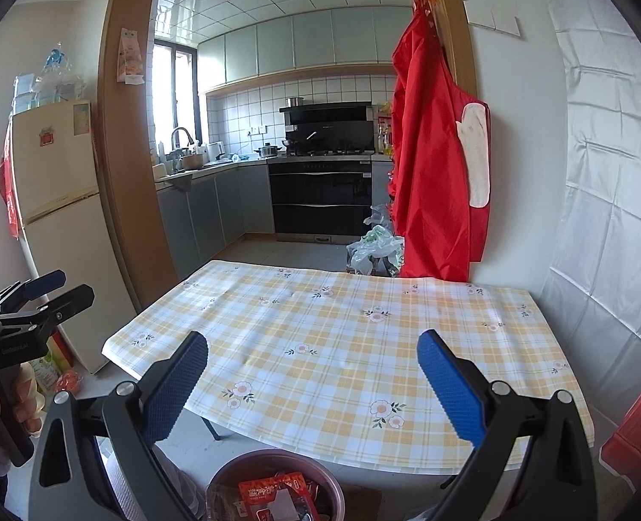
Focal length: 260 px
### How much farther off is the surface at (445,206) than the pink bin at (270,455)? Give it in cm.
24.6

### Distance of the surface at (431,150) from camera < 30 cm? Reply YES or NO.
NO

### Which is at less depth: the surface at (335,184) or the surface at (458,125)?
surface at (458,125)

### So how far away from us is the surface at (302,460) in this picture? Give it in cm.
41.3

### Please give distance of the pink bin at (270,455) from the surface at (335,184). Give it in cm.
202.0

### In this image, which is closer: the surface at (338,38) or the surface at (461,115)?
surface at (461,115)

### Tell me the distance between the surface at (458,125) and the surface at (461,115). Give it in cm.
3.2

